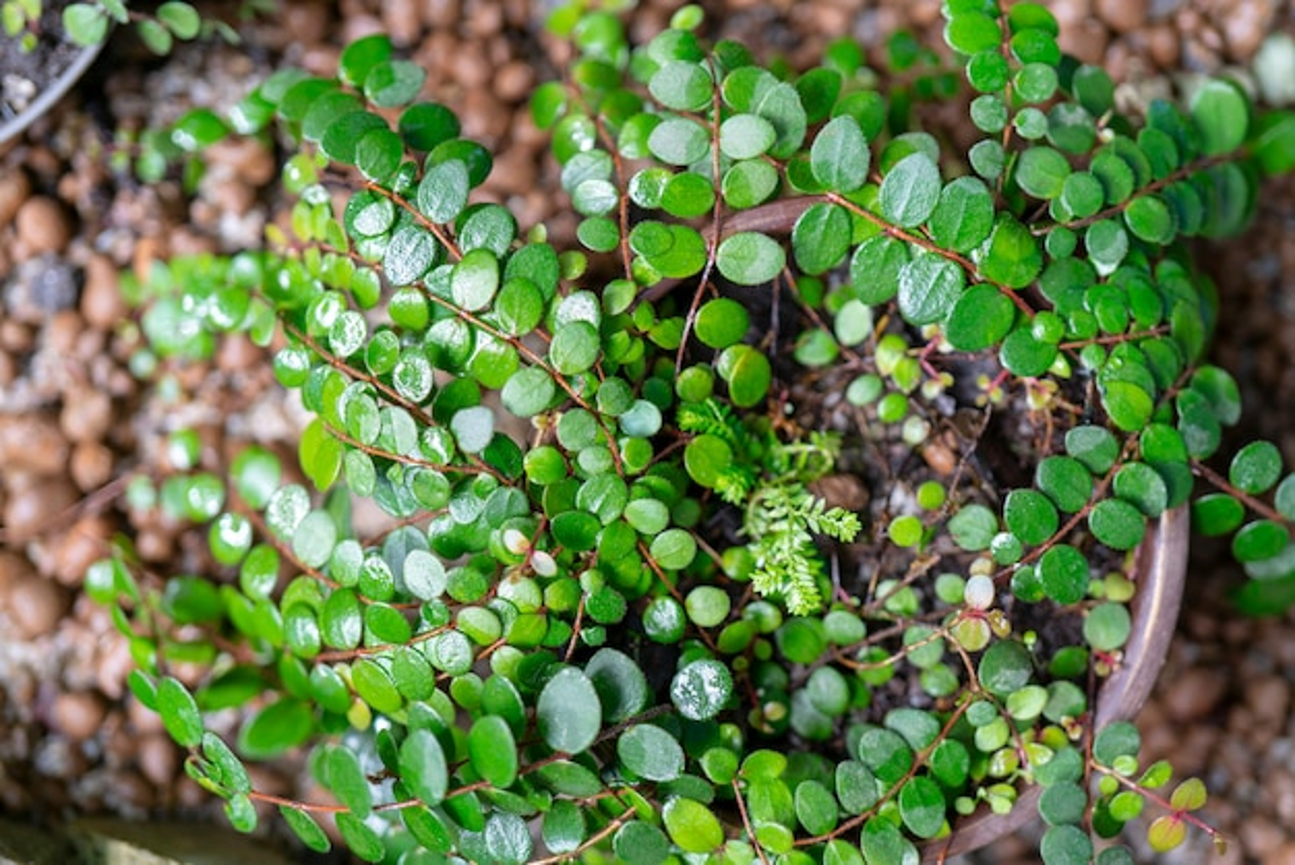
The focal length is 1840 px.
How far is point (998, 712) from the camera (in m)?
0.44
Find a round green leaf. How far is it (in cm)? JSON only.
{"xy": [569, 712], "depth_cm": 39.9}
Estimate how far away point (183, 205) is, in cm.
57.3
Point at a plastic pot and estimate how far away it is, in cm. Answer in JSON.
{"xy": [1118, 685], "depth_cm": 45.4}
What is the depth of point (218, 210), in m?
0.57
